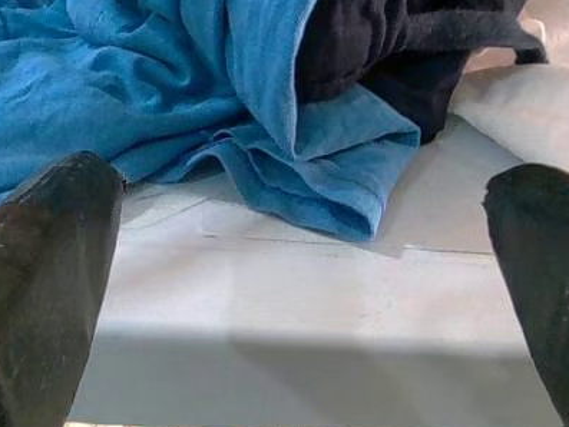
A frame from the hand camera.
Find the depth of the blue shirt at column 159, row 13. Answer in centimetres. Roughly 18.1 centimetres
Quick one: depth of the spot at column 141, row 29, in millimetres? Roughly 180 millimetres
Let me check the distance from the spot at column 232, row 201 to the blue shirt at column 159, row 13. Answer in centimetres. Roughly 6.6 centimetres
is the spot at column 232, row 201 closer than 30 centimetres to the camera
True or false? True
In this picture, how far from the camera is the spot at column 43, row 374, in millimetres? Roughly 70 millimetres
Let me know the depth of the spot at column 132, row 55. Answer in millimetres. Roughly 178 millimetres
